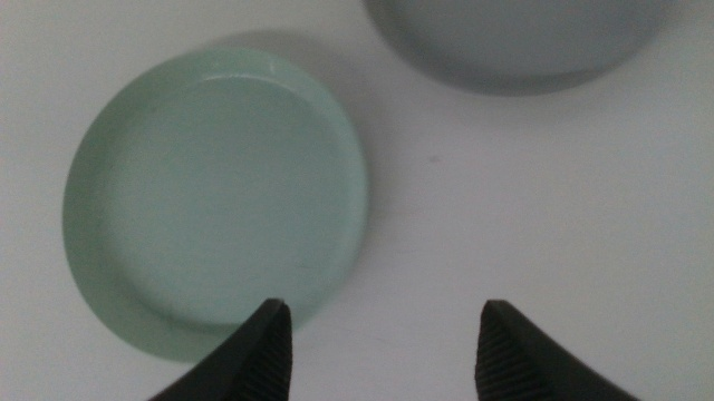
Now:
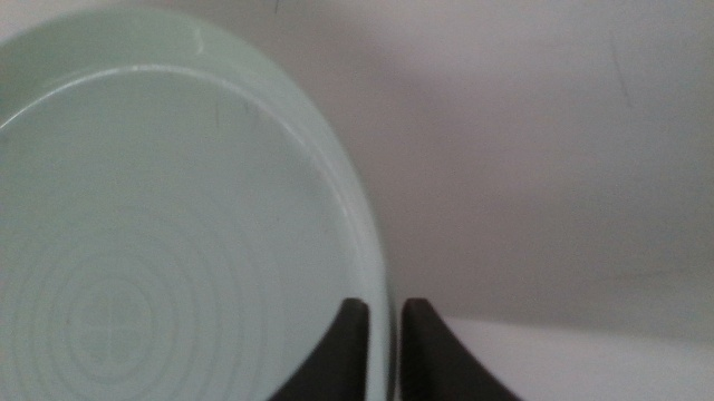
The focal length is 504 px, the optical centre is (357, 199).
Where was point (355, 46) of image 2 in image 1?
[141, 204]
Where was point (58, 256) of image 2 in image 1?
out of view
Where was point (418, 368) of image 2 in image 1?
on the gripper
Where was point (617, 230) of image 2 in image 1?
[265, 282]
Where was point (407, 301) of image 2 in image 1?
on the gripper
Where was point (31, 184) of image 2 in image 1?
out of view
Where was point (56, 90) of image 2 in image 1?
out of view
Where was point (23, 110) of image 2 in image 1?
out of view
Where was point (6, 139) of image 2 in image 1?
out of view
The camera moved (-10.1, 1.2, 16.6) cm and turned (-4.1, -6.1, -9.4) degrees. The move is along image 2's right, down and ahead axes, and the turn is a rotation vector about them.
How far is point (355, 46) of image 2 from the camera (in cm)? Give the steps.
In image 1: (141, 204)
Lens distortion: small
With the camera's turn undone = (141, 204) rotated by (4.1, 6.1, 9.4) degrees = (206, 139)
Shift in x = 206 - 355 = -149 px
Pixels from centre = 206 - 357 = -151 px
Depth = (focal length * move right - pixels from centre * move ahead) / shift = (504 * (-10.1) - (-151) * 16.6) / (-149) = (-5090.4 - (-2506.6)) / (-149) = -2583.8 / (-149) = 17.3 cm
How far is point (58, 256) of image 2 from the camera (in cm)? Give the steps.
In image 1: out of view, so can't triangulate
Depth by eye ≈ 17.7 cm
